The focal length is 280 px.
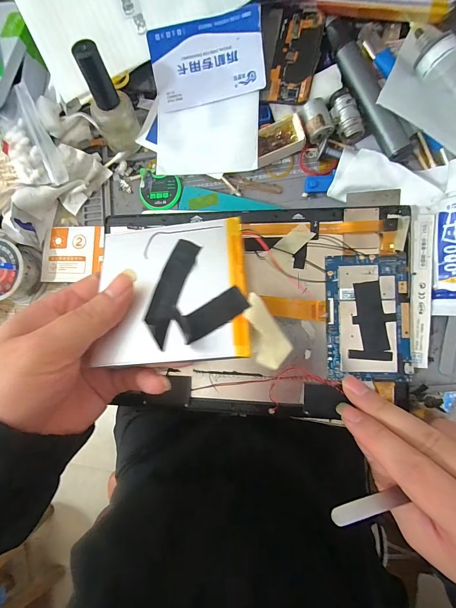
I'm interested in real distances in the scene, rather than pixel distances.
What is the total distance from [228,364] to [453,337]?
17.0 cm

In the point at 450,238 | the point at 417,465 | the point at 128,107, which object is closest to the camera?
the point at 417,465

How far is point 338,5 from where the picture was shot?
219 mm

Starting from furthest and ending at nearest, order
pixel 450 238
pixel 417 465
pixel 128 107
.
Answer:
pixel 128 107
pixel 450 238
pixel 417 465

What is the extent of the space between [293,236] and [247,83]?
0.126 m

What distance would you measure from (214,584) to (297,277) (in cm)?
27.5

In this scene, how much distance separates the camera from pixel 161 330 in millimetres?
166

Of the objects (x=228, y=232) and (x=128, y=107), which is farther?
(x=128, y=107)

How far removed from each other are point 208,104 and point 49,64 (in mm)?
129

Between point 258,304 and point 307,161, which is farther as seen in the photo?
point 307,161

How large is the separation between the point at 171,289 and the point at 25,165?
0.573 ft

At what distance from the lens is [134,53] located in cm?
22.4

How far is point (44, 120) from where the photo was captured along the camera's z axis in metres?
0.238

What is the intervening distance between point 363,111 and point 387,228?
3.71 inches

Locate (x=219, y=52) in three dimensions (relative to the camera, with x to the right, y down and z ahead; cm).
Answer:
(-0.7, -19.3, 22.3)

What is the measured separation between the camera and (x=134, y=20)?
0.220 meters

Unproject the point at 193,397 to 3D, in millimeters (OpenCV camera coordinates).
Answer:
(-28, 75, 226)

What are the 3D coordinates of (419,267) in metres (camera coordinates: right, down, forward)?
(0.143, -0.027, 0.215)

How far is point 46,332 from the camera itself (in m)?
0.145

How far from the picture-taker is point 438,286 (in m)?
0.215

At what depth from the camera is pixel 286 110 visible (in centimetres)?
23.1

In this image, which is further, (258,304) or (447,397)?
(447,397)

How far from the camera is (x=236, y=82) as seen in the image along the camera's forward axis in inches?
8.90
